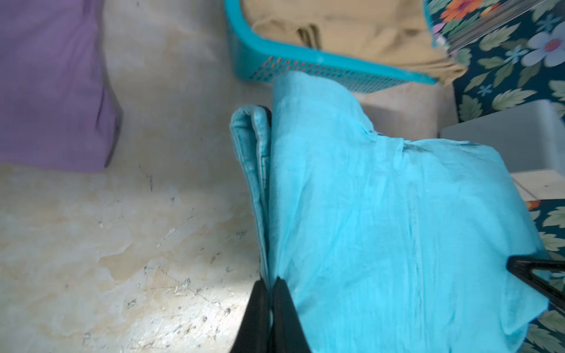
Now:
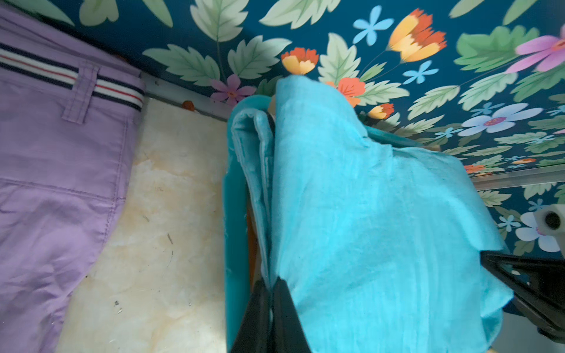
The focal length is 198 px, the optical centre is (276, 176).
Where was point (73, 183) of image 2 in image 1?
out of view
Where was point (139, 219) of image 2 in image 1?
out of view
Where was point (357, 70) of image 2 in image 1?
out of view
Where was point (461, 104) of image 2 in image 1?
out of view
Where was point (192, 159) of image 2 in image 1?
out of view
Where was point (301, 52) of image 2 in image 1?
out of view
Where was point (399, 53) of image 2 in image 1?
out of view
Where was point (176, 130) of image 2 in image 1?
out of view
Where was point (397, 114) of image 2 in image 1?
out of view
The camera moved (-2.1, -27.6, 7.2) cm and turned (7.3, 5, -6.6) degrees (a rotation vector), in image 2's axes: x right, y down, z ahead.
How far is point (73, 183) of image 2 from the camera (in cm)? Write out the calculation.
Match in image 1: out of view, so can't triangulate
Depth by eye ≈ 15.5 cm
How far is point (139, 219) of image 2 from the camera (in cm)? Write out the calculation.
Match in image 1: out of view, so can't triangulate
Depth by eye ≈ 18.8 cm
